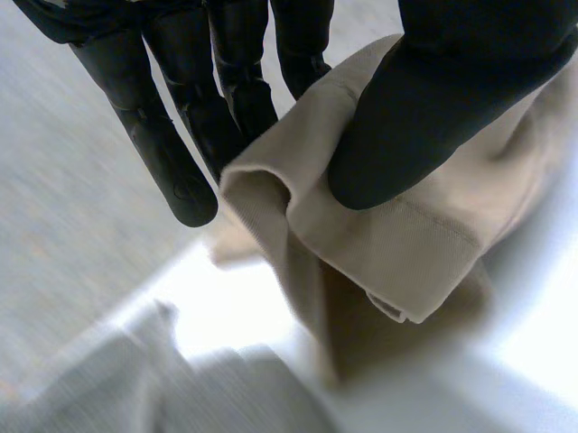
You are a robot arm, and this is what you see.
### Estimate the distance from the camera to the spot at pixel (35, 318). Measure in centimetres. Answer in JSON.
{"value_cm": 53.4}

### Which sits further from the lens, the spot at pixel (55, 389) or the spot at pixel (59, 124)? Answer in JSON.
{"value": "spot at pixel (59, 124)"}

### Find the depth of the spot at pixel (80, 189). Measure in centimetres. Answer in JSON.
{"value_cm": 54.0}

### Which one is closer to the lens, the spot at pixel (97, 235) or the spot at pixel (334, 25), in this image? Answer in JSON.
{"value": "spot at pixel (97, 235)"}

### Looking at this photo, what's the depth of the spot at pixel (24, 376), in centimetres? Answer in JSON.
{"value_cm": 53.5}

